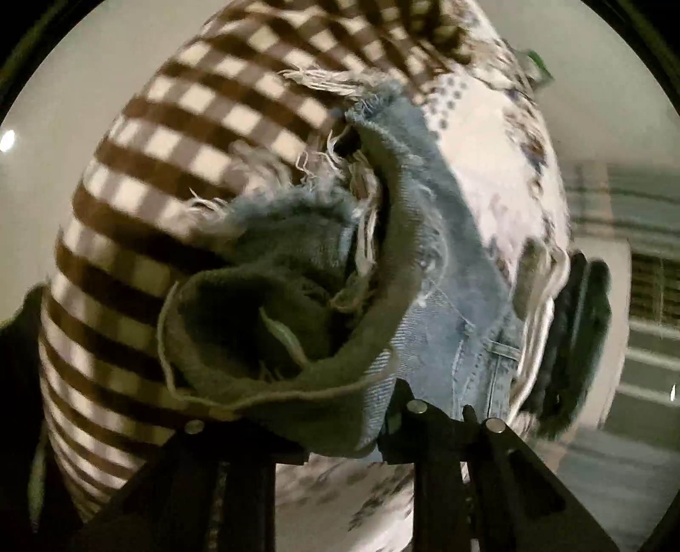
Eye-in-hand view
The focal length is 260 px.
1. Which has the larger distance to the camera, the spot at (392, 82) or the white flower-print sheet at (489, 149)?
white flower-print sheet at (489, 149)
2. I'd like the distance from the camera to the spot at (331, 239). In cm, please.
13.3
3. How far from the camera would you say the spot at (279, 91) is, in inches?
4.9
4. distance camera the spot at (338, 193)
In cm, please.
14.0
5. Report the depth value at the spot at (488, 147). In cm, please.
24.9
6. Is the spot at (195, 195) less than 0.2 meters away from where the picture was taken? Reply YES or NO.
YES.
